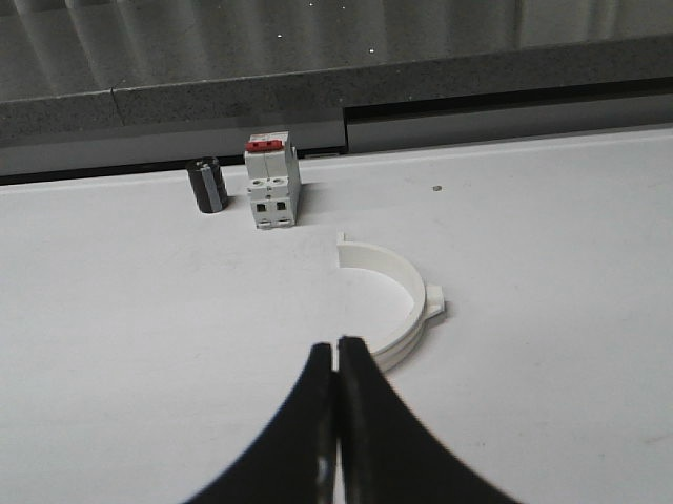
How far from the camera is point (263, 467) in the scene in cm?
6.8

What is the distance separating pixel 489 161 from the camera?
51.4 centimetres

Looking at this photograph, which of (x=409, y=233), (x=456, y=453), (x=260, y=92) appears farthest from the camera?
(x=260, y=92)

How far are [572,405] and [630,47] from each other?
356 mm

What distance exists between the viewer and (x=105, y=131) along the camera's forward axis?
0.576m

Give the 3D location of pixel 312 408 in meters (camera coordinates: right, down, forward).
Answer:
(-0.003, 0.027, 0.084)

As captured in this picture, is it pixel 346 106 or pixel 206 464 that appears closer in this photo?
pixel 206 464

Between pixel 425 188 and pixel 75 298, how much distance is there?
0.312 metres

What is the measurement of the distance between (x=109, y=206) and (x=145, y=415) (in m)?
0.285

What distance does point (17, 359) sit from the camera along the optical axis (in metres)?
0.357

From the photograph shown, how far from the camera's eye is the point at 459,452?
263mm

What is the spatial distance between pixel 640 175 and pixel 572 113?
10.6 cm

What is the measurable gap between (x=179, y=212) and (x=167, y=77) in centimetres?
14.7

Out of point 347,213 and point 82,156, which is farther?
point 82,156

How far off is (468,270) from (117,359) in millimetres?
251

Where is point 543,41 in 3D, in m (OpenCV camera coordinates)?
(0.197, -0.187, 0.491)

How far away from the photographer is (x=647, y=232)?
0.393 meters

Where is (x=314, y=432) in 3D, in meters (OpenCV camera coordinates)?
(-0.003, 0.029, 0.078)

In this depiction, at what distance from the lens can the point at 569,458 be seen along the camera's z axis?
25.3 cm

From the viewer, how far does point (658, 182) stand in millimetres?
447

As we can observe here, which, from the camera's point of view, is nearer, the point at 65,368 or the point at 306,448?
the point at 306,448

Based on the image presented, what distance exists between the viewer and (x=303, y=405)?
0.280 feet

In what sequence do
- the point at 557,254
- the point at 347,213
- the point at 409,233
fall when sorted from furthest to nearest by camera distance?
1. the point at 347,213
2. the point at 409,233
3. the point at 557,254
